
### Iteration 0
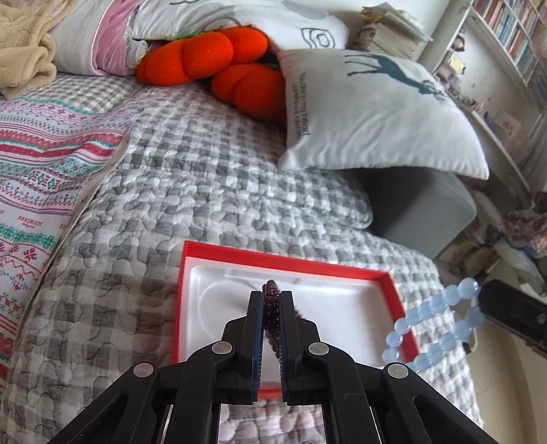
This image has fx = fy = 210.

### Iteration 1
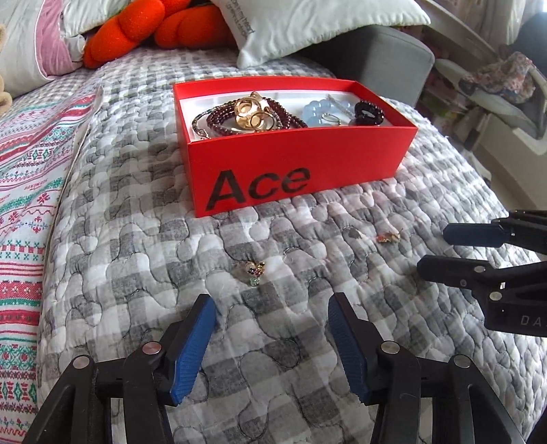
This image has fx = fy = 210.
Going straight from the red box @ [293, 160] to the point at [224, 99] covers 9 cm.
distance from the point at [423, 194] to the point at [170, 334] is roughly 24 cm
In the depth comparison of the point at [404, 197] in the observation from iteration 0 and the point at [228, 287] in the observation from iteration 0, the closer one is the point at [228, 287] in the observation from iteration 0.
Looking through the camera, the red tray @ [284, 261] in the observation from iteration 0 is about 18 cm away.
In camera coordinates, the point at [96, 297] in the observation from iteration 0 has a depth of 15 cm.
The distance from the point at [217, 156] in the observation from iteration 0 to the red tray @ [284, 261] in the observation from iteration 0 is 25 cm.
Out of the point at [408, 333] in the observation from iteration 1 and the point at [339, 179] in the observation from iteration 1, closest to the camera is the point at [408, 333] in the observation from iteration 1.
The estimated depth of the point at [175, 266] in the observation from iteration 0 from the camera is 20 cm.
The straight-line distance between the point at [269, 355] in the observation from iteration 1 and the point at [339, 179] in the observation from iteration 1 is 14 cm.
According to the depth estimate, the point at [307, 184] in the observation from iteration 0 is 42 cm from the camera.
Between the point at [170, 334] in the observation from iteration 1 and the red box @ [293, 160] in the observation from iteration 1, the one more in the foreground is the point at [170, 334] in the observation from iteration 1.
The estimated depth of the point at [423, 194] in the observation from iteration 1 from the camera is 21 cm.
